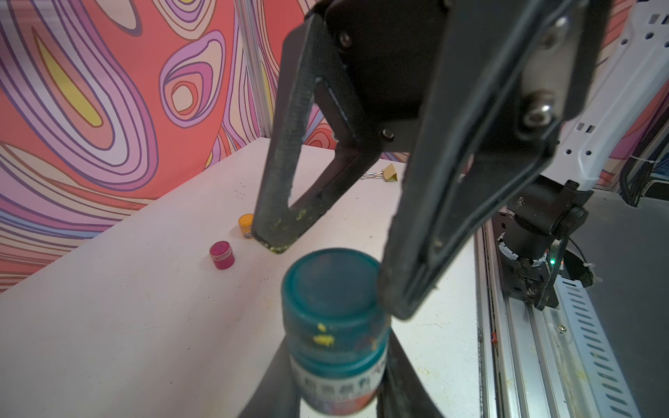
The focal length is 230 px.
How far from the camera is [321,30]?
0.287 ft

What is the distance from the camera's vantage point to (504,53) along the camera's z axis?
45mm

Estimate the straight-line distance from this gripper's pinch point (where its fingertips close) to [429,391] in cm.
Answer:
25.4

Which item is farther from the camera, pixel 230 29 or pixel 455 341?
pixel 230 29

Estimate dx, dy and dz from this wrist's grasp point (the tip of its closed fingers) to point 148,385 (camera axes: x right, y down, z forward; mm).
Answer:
(-222, 150, 182)

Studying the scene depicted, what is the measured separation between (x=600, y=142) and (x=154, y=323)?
61.5cm

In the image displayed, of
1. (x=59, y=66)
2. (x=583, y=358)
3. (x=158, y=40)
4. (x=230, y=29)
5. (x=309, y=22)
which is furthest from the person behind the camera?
(x=230, y=29)

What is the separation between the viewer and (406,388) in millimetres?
65

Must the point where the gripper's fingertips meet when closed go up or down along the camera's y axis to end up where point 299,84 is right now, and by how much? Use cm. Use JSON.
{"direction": "up", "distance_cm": 9.0}

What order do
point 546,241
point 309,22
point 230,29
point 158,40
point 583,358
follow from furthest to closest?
point 230,29, point 158,40, point 546,241, point 583,358, point 309,22

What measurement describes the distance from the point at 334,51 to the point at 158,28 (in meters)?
0.66

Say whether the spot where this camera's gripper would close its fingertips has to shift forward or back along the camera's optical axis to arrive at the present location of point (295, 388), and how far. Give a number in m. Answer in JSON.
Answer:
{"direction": "back", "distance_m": 0.017}

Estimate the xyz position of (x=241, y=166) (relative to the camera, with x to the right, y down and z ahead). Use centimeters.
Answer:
(-27.7, -10.7, 68.7)

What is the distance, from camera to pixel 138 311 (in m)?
0.35

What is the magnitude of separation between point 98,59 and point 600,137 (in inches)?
31.49

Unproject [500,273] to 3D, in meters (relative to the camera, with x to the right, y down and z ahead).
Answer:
(0.269, 0.105, 0.382)

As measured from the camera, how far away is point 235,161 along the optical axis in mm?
709

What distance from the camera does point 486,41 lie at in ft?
0.15

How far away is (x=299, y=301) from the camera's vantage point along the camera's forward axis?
0.06 meters

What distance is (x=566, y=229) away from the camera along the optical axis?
1.027 ft

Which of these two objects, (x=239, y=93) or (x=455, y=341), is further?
(x=239, y=93)

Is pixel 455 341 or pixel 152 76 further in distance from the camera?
pixel 152 76

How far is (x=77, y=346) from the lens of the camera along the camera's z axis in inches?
12.28

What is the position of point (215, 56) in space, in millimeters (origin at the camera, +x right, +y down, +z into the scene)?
(-340, -393, 661)

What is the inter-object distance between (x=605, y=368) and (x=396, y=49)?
1.400 feet

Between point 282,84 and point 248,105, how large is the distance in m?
0.82
